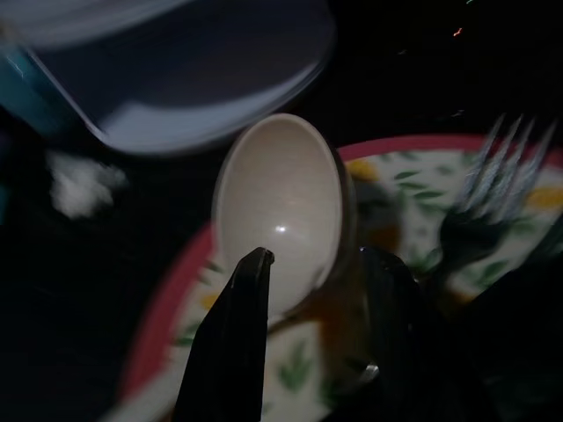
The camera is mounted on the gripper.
<question>Kindly provide the distance between the spot at (314, 20) and the spot at (230, 296). [inches] A rough figure will do. Leave out the unit.</question>
<answer>11</answer>
<question>Depth estimate for the spot at (475, 224), please. [inches] A rough figure will do. Leave out the unit.</question>
<answer>6</answer>
<question>Would you say the spot at (451, 140) lies more than 11 in from where the camera is? (Y/N)</question>
<answer>N</answer>
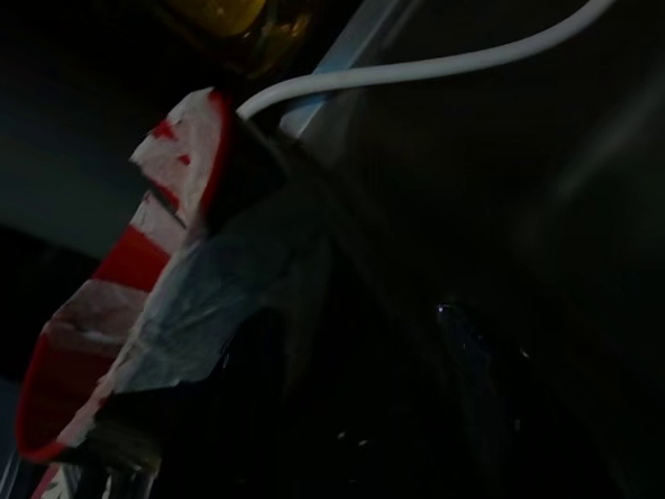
<question>Kindly provide the distance between the spot at (363, 7) and the spot at (59, 314). [inches] A rough figure will do. Leave out the unit.</question>
<answer>10</answer>
<question>Depth estimate for the spot at (363, 7), please. [inches] A rough figure will do. Leave out the unit.</question>
<answer>13</answer>
<question>Would you say the spot at (352, 99) lies more than 7 in from where the camera is? (Y/N)</question>
<answer>Y</answer>
